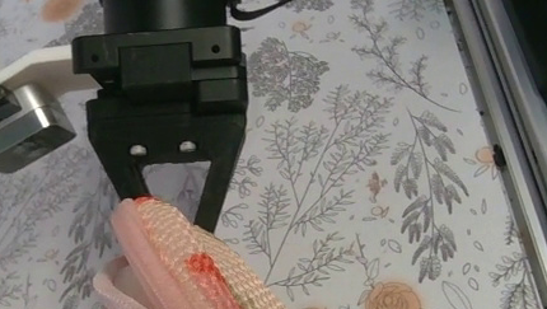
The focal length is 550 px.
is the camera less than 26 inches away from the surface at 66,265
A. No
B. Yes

B

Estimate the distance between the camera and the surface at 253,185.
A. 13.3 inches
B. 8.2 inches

A

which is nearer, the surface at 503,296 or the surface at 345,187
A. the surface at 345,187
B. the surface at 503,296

B

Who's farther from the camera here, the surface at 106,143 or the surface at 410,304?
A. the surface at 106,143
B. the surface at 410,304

B

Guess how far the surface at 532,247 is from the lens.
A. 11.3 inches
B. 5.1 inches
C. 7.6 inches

A

